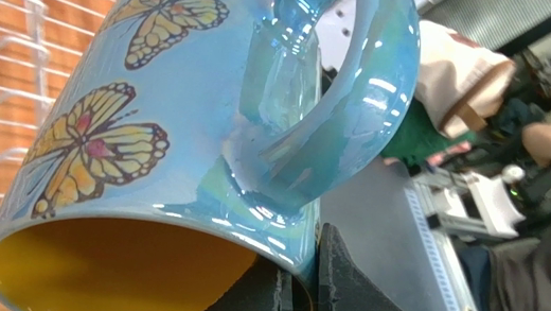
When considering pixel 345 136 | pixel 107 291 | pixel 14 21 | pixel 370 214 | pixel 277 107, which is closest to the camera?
pixel 345 136

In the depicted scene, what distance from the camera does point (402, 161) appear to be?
887mm

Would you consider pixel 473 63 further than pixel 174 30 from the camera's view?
Yes

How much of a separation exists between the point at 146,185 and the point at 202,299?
0.074 meters

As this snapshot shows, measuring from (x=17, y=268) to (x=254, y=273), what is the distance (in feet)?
0.226

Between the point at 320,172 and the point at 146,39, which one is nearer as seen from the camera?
the point at 320,172

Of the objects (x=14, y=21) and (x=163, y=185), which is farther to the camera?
(x=14, y=21)

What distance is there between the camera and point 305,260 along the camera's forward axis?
0.341 ft

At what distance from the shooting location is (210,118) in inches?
4.18

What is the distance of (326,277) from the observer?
9.5 centimetres

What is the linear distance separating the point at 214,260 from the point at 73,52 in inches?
13.84

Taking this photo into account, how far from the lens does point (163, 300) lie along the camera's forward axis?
0.152 meters

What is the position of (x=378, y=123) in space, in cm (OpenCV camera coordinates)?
(2.0, -0.6, 8.8)

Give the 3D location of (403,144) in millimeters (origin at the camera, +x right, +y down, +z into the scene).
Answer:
(223, -18, 786)

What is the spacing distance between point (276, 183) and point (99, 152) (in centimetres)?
3.9

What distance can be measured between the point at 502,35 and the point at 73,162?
5.194 metres

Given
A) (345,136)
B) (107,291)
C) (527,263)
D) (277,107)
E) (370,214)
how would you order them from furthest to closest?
1. (527,263)
2. (370,214)
3. (107,291)
4. (277,107)
5. (345,136)

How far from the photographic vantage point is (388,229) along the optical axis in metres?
0.723

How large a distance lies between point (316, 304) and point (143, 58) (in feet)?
0.247

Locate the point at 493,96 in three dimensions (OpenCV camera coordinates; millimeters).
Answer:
(364, -99, 742)

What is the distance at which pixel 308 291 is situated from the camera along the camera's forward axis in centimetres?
8.8

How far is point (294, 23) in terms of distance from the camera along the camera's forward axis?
0.139 metres

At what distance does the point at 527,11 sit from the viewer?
441.0 centimetres
